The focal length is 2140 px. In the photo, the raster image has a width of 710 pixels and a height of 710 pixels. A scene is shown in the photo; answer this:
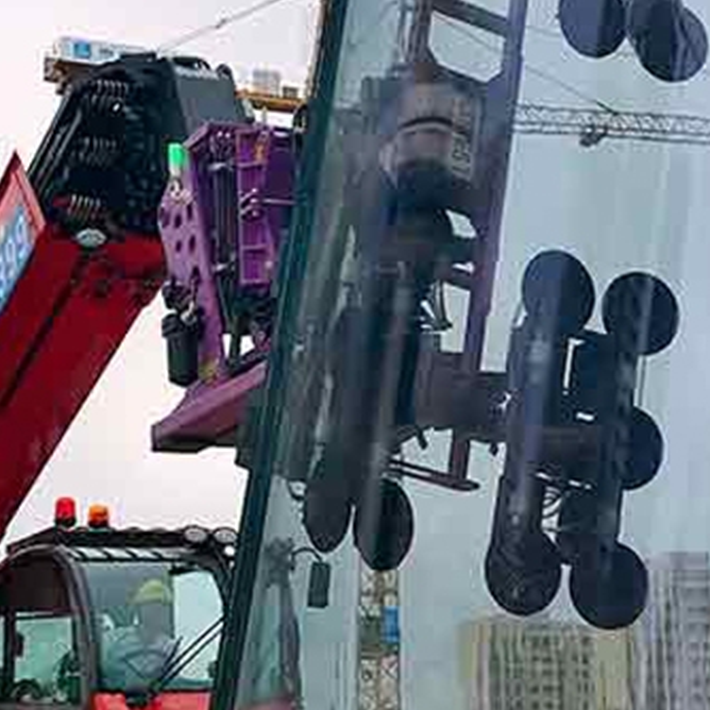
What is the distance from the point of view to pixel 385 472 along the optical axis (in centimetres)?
439

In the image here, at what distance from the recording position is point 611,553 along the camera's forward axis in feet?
14.5

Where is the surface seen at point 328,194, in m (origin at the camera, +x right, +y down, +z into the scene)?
(-0.06, -0.34, 4.56)

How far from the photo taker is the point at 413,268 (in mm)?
4456

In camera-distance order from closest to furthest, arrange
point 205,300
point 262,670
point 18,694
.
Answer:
1. point 262,670
2. point 205,300
3. point 18,694

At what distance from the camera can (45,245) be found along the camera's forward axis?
8.89m

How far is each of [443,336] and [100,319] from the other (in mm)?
4949

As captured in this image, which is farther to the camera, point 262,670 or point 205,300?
point 205,300

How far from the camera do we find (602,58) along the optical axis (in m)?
4.57

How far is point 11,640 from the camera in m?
9.56

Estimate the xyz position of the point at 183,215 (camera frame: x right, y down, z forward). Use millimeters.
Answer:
(-653, -533, 8181)

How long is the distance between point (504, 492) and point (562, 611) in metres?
0.27

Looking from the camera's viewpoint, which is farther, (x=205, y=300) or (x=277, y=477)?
(x=205, y=300)

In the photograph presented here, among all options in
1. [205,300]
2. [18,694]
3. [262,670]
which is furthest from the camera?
[18,694]

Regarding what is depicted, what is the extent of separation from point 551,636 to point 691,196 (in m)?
0.99

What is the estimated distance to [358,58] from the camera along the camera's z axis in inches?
179

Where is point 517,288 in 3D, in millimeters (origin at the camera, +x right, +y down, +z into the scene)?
(337, -139, 4422)

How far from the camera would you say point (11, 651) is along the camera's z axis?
31.3ft

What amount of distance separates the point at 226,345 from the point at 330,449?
3382 mm

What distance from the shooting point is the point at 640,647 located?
14.5ft

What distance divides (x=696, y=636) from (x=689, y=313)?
679 mm

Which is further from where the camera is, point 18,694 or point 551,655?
point 18,694

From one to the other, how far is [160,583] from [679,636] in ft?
16.7
